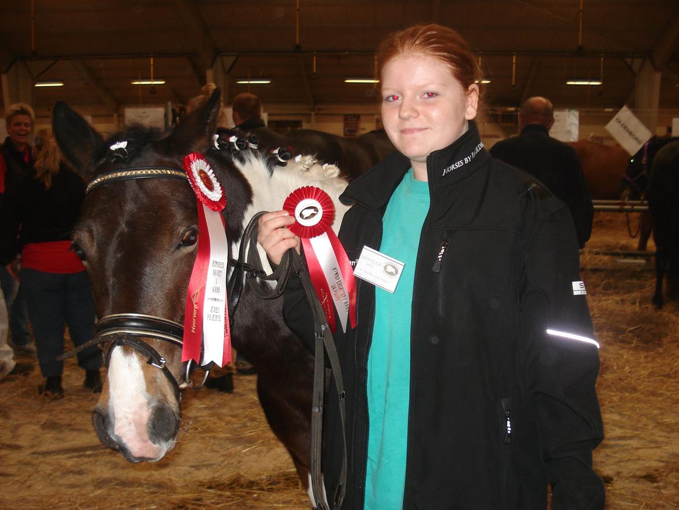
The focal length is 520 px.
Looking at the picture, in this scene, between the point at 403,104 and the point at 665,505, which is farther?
the point at 665,505

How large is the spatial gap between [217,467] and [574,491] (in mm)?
3028

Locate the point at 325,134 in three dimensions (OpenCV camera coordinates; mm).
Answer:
(-127, -1125, 4902)

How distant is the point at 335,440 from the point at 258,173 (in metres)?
1.03

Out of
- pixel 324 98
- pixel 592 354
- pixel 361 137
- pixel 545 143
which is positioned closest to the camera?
pixel 592 354

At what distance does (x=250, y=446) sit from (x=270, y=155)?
2672 millimetres

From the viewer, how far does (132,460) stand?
1495 millimetres

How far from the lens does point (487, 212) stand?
134cm

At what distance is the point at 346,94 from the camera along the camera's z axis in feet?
65.1

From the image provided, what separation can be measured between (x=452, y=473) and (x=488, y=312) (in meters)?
0.41

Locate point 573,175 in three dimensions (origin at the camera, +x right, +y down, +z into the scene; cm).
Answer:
(197, -67, 443)

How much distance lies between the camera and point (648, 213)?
9.85 meters

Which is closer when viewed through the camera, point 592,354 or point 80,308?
point 592,354

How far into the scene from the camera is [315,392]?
1.61m

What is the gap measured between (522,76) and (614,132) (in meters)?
10.9

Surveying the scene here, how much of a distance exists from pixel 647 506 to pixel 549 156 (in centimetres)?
269

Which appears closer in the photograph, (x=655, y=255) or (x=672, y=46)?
(x=655, y=255)

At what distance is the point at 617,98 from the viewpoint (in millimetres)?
19141

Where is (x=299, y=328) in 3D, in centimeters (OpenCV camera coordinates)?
(-13, 23, 168)

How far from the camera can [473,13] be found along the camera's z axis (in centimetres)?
1522

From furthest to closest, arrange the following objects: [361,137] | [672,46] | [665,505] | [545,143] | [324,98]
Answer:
[324,98], [672,46], [361,137], [545,143], [665,505]

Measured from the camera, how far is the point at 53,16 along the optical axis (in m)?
15.2

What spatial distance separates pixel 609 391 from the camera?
4.90 meters
